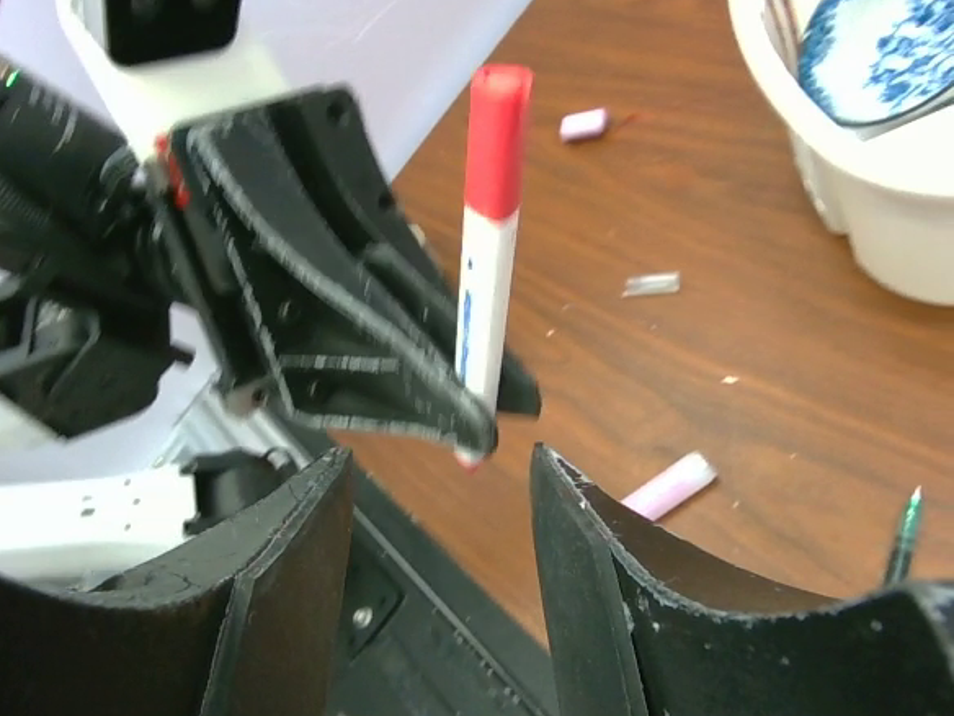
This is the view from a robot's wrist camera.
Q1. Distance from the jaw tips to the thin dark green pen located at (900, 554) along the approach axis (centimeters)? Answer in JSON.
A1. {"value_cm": 7.2}

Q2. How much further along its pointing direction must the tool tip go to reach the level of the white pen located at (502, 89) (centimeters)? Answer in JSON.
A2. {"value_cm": 4.4}

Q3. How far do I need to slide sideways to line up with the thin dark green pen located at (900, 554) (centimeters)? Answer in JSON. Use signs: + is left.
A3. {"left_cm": -25.6}

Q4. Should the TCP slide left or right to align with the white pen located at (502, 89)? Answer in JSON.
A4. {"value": "right"}

